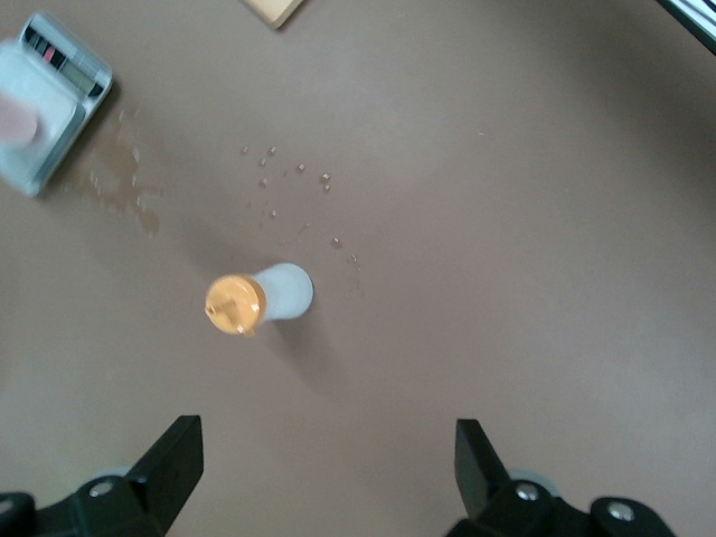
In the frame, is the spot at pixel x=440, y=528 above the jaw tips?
No.

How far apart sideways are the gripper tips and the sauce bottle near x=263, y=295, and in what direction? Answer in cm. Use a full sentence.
Laterally, the sauce bottle near x=263, y=295 lies away from the gripper tips by 7.9 cm left.

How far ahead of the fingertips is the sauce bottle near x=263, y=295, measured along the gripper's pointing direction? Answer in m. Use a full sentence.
Along the tool axis, the sauce bottle near x=263, y=295 sits beyond the tool tip by 0.252 m.

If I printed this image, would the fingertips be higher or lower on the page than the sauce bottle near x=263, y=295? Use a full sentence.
In the image, the fingertips appear lower than the sauce bottle near x=263, y=295.

